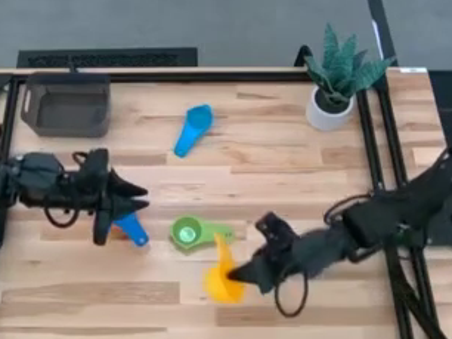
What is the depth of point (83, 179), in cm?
77.6
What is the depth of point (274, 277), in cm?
73.8
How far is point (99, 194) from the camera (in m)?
0.83
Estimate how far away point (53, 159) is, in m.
0.74
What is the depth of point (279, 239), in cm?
78.2
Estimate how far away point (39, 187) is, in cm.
71.3
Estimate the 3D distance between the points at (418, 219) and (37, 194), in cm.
68.7
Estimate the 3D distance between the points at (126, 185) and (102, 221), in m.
0.11
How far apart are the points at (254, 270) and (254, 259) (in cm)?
1.6
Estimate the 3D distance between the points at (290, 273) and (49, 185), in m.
0.42
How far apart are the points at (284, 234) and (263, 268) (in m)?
0.09
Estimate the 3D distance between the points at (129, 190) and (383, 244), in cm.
43.6
